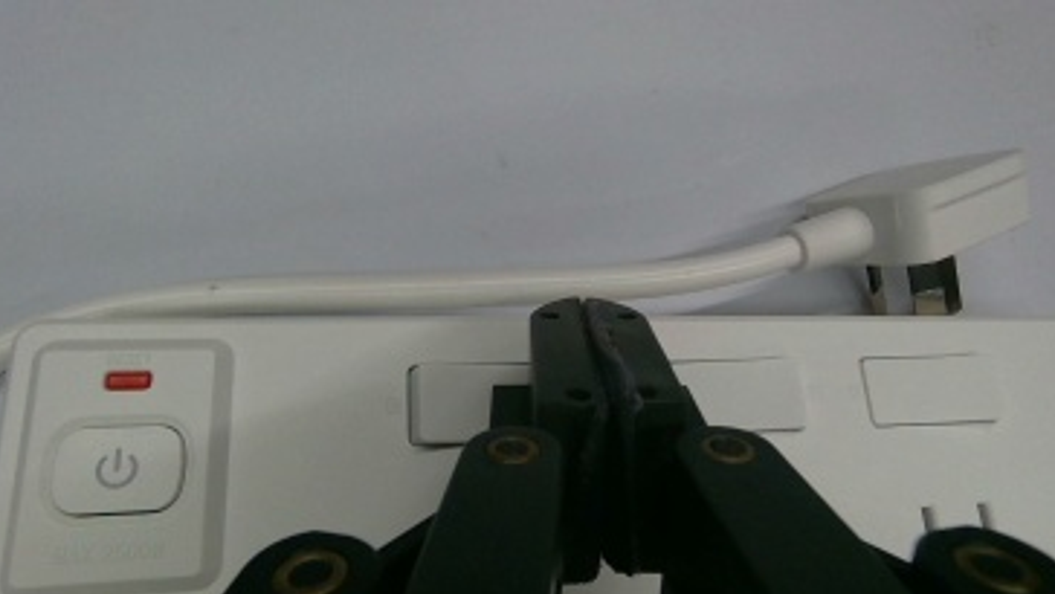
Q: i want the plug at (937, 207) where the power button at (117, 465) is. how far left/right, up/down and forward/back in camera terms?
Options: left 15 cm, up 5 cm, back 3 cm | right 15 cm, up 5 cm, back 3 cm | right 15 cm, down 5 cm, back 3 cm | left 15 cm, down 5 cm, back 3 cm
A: left 15 cm, down 5 cm, back 3 cm
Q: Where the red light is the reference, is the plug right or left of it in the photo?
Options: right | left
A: right
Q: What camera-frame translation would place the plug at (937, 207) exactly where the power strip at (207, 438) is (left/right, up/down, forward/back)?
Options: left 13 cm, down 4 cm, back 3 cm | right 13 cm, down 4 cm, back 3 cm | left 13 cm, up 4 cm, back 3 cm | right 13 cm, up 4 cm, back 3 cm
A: left 13 cm, down 4 cm, back 3 cm
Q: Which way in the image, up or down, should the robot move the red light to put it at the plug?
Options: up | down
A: up
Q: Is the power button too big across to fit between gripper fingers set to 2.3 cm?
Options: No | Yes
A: No
